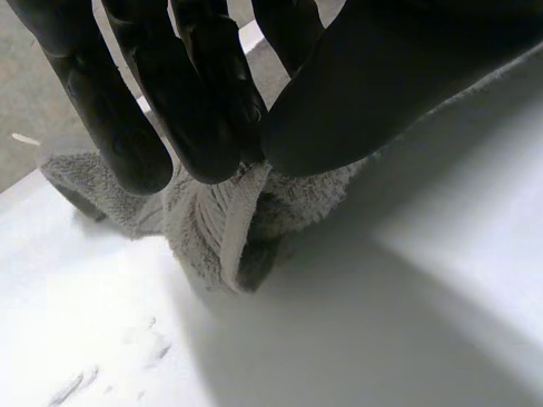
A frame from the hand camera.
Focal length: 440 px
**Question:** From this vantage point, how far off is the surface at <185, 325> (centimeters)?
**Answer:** approx. 19.6 cm

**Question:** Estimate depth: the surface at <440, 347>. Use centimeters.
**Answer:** approx. 13.6 cm

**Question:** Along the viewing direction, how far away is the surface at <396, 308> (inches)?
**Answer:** approx. 6.0 in

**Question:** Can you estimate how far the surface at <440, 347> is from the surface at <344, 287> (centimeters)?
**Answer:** approx. 4.2 cm

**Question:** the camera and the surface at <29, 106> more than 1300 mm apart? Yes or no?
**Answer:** no

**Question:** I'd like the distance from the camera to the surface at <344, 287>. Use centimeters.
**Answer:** approx. 16.8 cm

